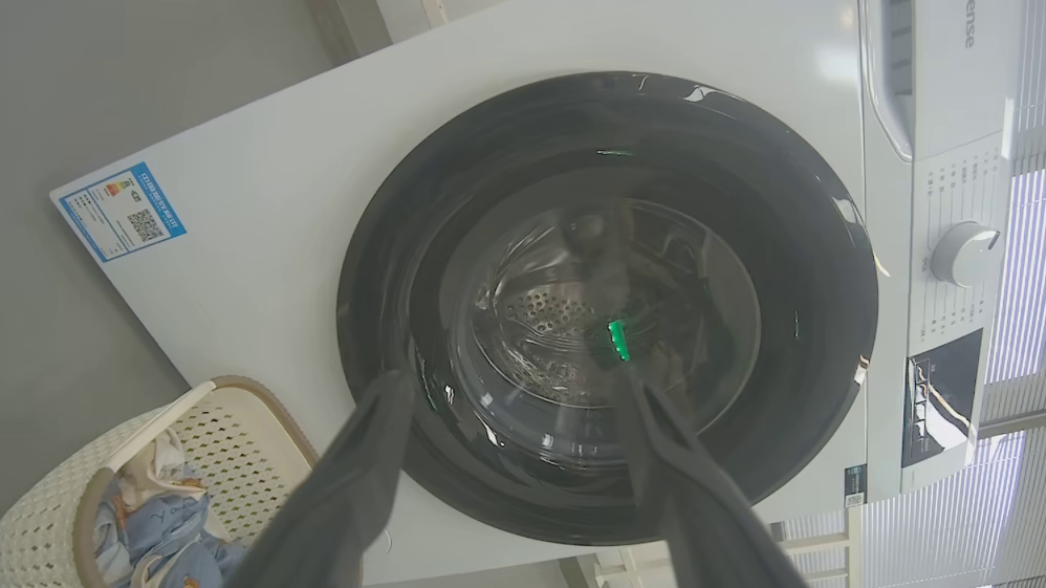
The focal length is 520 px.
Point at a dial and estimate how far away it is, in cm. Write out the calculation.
Pixel: (963, 254)
Edges: (937, 244), (998, 264)
Size in pixels = √((998 - 937)² + (264 - 244)²) = 64 px
Real size ≈ 5.5 cm
Depth = focal length × real size / size in pixels = 520 × 5.5 / 64 = 44.7 cm
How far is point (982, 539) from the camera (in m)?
2.009
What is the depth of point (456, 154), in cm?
39.7
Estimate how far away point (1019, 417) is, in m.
1.733
